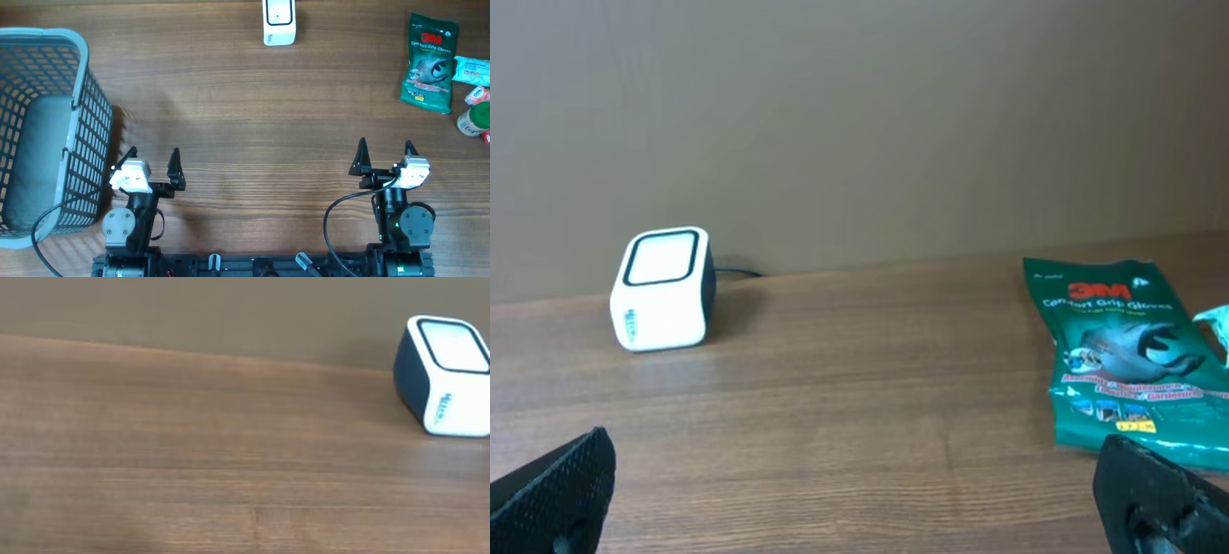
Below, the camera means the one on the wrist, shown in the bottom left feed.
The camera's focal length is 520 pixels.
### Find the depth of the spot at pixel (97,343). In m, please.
0.606 meters

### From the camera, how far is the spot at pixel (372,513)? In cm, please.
40.6 centimeters

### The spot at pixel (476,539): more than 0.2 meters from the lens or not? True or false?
true

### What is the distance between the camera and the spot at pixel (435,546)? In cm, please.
38.3 centimeters

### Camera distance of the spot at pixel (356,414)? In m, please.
0.548 meters

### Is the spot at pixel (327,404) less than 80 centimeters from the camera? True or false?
true

